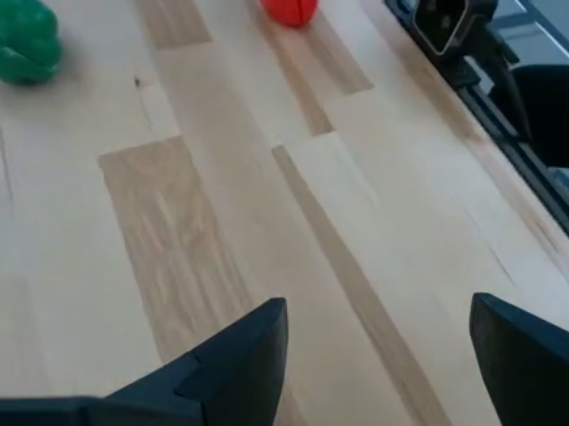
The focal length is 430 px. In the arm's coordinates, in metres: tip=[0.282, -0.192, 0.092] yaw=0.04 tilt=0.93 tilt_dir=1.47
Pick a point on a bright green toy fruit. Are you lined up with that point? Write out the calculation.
Bright green toy fruit: pixel (7, 28)
Where the gripper would land if lowered vertically: (323, 399)
Gap right in the picture ≈ -0.175 m
Gap up in the picture ≈ 0.169 m
Picture right, in the arm's axes = (cos(yaw), sin(yaw)) = (cos(0.04), sin(0.04)) = (0.999, 0.040)
Picture up, in the arm's axes = (-sin(yaw), cos(yaw)) = (-0.040, 0.999)
Move = gap right × picture right + gap up × picture up = -0.175 × (0.999, 0.040) + 0.169 × (-0.040, 0.999) = (-0.182, 0.162) m
Goal = tip + move = (0.282, -0.192) + (-0.182, 0.162) = (0.100, -0.030) m
Distance to move = √((-0.182)² + 0.162²) = 0.244 m
Lined up (within 0.02 m)? 0.244 ≥ 0.02, so no
